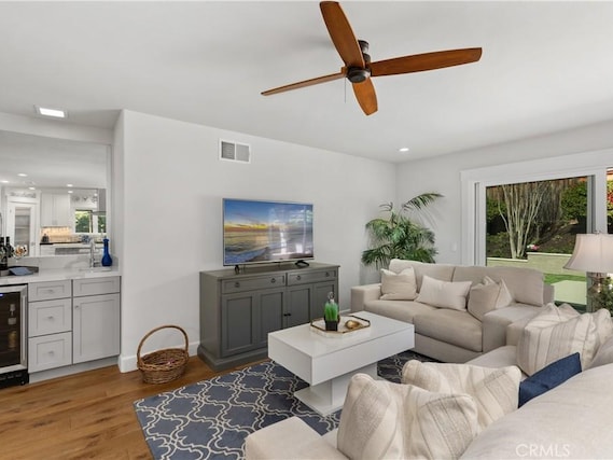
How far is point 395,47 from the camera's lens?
2.04 metres

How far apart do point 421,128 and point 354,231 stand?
184 cm

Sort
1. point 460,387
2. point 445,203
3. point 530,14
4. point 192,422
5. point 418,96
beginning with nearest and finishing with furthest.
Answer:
point 460,387, point 530,14, point 192,422, point 418,96, point 445,203

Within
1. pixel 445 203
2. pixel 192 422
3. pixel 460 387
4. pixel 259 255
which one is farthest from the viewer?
pixel 445 203

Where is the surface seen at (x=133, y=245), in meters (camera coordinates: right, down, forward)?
(-1.70, 0.15, 3.00)

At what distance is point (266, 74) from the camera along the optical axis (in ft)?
7.62

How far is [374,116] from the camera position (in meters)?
3.23

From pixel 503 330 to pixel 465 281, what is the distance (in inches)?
35.8

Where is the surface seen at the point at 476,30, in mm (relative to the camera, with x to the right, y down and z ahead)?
(981, -1154, 1879)

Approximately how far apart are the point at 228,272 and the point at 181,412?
1.41m

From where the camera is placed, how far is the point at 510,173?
4.27 meters

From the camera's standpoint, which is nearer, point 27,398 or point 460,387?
point 460,387

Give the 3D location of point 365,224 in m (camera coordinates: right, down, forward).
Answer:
(0.94, -0.09, 5.12)

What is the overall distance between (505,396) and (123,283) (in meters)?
3.09

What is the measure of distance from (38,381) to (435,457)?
3418 mm

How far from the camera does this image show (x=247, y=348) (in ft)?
10.4

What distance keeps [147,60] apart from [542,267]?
4.83 m

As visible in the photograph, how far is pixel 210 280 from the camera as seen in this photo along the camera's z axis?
316 cm

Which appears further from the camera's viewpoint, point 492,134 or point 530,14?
point 492,134

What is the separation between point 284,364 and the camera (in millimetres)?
2321

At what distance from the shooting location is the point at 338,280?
442 cm

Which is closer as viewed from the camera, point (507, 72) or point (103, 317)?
point (507, 72)

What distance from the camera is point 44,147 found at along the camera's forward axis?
10.5ft
